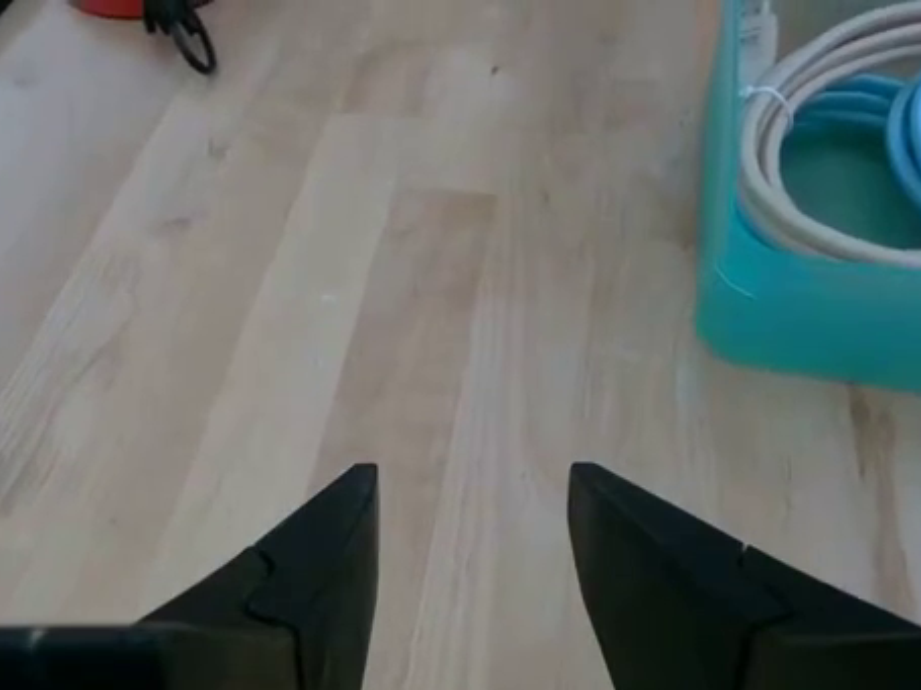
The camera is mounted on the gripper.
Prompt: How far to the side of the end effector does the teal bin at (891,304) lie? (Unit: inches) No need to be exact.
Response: For the teal bin at (891,304): 6 inches to the right.

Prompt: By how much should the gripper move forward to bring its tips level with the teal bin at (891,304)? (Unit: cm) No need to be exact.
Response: Looks like 10 centimeters.

